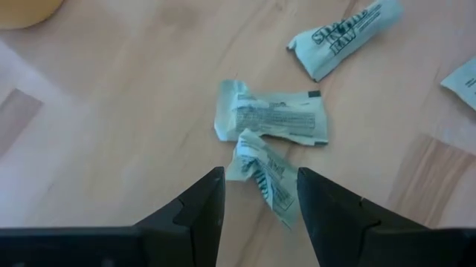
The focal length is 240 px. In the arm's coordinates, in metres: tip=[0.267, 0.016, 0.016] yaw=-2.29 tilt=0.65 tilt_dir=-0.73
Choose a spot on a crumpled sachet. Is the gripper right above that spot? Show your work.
Crumpled sachet: pixel (262, 176)
Where the gripper would land: (260, 179)
Error right in the picture ~ 0.001 m
Error up in the picture ~ 0.001 m
Picture right, in the arm's axes = (cos(yaw), sin(yaw)) = (cos(-2.29), sin(-2.29)) = (-0.659, -0.752)
Picture up, in the arm's axes = (-sin(yaw), cos(yaw)) = (0.752, -0.659)
Move = error right * picture right + error up * picture up = 0.001 * (-0.659, -0.752) + 0.001 * (0.752, -0.659) = (0.000, -0.001) m
Goal = tip + move = (0.267, 0.016) + (0.000, -0.001) = (0.267, 0.015) m
Distance to move = sqrt(0.000**2 + (-0.001)**2) = 0.001 m
Lined up (within 0.02 m)? 0.001 < 0.02, so yes
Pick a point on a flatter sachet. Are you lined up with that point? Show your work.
Flatter sachet: pixel (274, 119)
Where the gripper would land: (260, 179)
Error right in the picture ~ 0.008 m
Error up in the picture ~ 0.031 m
Picture right, in the arm's axes = (cos(yaw), sin(yaw)) = (cos(-2.29), sin(-2.29)) = (-0.659, -0.752)
Picture up, in the arm's axes = (-sin(yaw), cos(yaw)) = (0.752, -0.659)
Move = error right * picture right + error up * picture up = 0.008 * (-0.659, -0.752) + 0.031 * (0.752, -0.659) = (0.018, -0.026) m
Goal = tip + move = (0.267, 0.016) + (0.018, -0.026) = (0.285, -0.010) m
Distance to move = sqrt(0.018**2 + (-0.026)**2) = 0.032 m
Lined up (within 0.02 m)? 0.032 >= 0.02, so no
